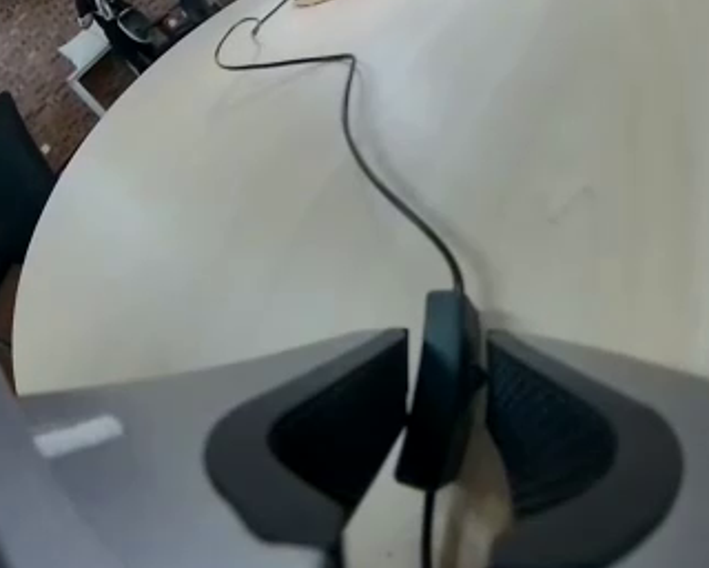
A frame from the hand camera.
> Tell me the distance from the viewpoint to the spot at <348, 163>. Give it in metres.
approx. 0.188 metres
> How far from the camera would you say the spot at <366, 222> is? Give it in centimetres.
approx. 16.4 centimetres
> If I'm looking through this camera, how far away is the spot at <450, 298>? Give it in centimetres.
approx. 11.4 centimetres
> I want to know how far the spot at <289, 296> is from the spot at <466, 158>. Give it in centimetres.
approx. 11.1 centimetres
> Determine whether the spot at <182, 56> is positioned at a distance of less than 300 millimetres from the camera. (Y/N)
N
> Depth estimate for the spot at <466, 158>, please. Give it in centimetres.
approx. 15.1 centimetres
